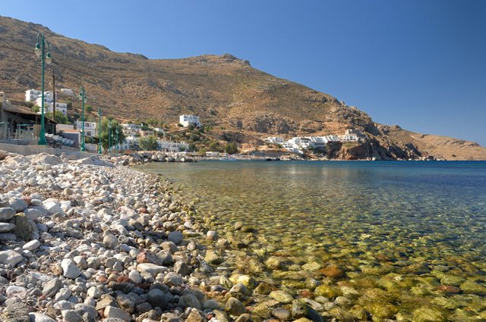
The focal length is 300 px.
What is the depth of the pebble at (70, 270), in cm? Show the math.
Edge pixels: (70, 258), (70, 278)
Actual size ≈ 28.0 cm
Size in the image = 278 - 258 = 20 px
Depth = focal length · actual size / size in the image = 300 · 28.0 / 20 = 420.0 cm
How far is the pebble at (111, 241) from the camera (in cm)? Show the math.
Edge pixels: (102, 241), (118, 241)
Actual size ≈ 29.9 cm
Size in the image = 118 - 102 = 16 px
Depth = focal length · actual size / size in the image = 300 · 29.9 / 16 = 560.6 cm
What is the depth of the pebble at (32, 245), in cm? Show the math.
Edge pixels: (23, 249), (40, 242)
Actual size ≈ 28.1 cm
Size in the image = √((40 - 23)² + (249 - 242)²) = 18 px
Depth = focal length · actual size / size in the image = 300 · 28.1 / 18 = 468.3 cm
